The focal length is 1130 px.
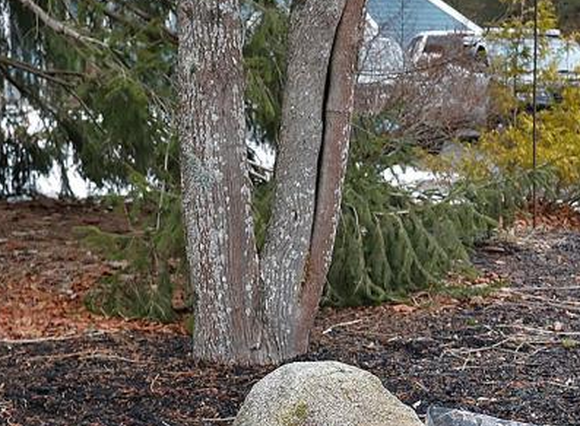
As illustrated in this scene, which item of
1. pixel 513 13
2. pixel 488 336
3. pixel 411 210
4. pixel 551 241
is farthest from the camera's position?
pixel 513 13

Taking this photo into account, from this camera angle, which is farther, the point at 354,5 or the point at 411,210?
the point at 411,210

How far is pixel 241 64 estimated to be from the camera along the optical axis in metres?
4.48

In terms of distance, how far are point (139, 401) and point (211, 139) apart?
3.47ft

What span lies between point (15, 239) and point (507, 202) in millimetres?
3748

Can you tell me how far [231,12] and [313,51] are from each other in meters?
0.37

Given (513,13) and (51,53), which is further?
(513,13)

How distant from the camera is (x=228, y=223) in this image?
4474 mm

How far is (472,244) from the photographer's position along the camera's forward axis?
7609 mm

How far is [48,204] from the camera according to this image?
862 centimetres

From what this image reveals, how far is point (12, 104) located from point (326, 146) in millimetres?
4529

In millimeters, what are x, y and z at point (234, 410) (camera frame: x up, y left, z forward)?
(-718, 201, 4071)

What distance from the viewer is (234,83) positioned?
14.5 feet

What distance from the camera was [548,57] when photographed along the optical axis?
10.8 metres

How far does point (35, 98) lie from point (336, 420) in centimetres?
518

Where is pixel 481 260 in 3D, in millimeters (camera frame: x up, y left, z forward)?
(-310, -1223, 7370)

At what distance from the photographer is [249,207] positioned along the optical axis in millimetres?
4536

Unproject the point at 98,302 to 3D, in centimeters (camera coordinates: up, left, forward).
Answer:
(-44, 95, 555)

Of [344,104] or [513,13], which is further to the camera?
[513,13]

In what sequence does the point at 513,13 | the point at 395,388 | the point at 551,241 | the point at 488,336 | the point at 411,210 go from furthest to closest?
the point at 513,13, the point at 551,241, the point at 411,210, the point at 488,336, the point at 395,388

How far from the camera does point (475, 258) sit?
24.3 feet

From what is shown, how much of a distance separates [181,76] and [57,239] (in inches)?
123

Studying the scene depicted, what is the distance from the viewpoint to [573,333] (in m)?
5.47
